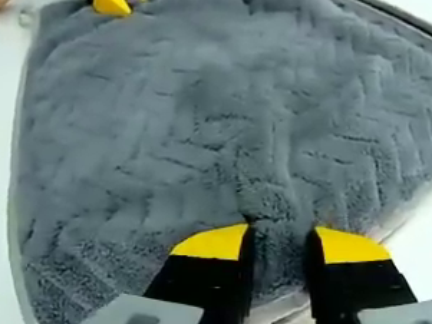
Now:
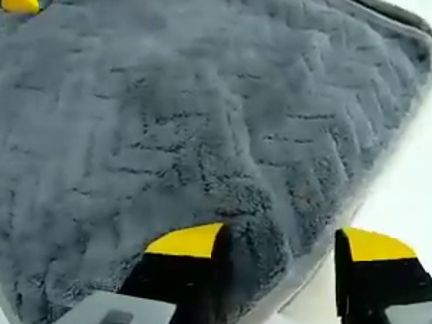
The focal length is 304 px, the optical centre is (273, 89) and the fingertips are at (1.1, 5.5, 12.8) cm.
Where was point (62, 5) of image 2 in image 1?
[140, 13]
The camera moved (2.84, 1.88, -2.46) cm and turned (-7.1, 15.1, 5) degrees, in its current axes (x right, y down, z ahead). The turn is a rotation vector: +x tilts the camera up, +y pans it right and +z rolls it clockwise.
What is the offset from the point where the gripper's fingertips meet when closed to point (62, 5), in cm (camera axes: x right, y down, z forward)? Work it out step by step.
Match in image 1: (140, 13)
Lens distortion: too large to triangulate
Estimated depth ≈ 21.3 cm
Right of the camera ≈ -18.6 cm
Down from the camera ≈ -7.5 cm
From the fingertips = (right, down, depth) − fingertips = (-18.6, -7.5, 21.3) − (1.1, 5.5, 12.8) = (-19.7, -13.0, 8.5) cm
Between the fingers? no
